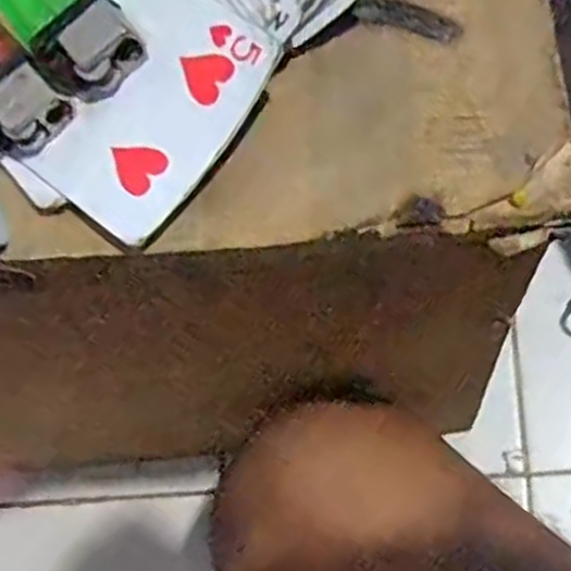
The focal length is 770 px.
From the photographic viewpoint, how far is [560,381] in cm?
56.6

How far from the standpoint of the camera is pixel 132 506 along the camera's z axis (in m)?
0.53

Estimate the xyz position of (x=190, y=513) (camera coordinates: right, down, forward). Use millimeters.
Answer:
(-63, 155, 524)

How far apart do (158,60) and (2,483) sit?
0.42m

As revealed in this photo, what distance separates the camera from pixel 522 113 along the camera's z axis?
0.20 metres

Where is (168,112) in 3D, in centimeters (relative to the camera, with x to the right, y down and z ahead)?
(-2.8, -4.3, 20.5)

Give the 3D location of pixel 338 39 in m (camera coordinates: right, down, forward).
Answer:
(0.015, -0.065, 0.213)

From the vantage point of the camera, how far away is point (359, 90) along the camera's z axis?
20.9 centimetres

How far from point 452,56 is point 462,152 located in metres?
0.03

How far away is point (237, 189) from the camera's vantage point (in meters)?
0.20

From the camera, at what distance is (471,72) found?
203 mm

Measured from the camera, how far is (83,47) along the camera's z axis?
0.20 metres

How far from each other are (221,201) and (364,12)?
0.07 meters

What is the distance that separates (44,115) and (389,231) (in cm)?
8.9

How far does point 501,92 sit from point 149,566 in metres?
0.43

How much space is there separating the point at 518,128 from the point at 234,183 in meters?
0.07

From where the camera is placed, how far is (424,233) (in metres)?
0.19

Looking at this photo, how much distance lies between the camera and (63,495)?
53.8 centimetres
